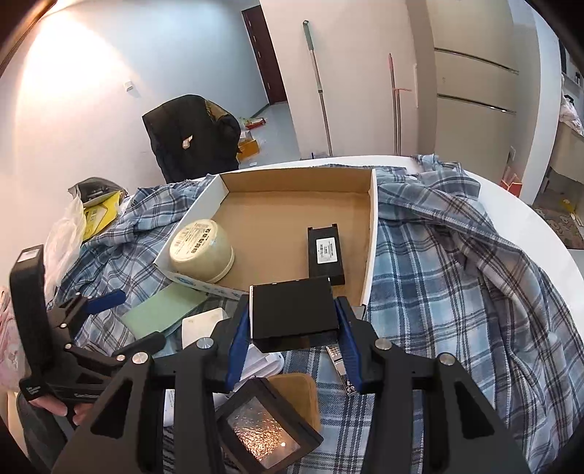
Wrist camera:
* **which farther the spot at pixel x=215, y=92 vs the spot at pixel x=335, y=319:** the spot at pixel x=215, y=92
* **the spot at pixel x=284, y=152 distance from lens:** 212.2 cm
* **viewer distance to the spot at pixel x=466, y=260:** 18.6 cm
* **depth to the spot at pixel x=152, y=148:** 126.9 cm
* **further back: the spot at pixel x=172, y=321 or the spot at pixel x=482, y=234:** the spot at pixel x=172, y=321
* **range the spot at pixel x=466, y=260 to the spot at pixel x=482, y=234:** 4.2 cm
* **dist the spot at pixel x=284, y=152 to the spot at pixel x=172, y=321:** 216.6 cm
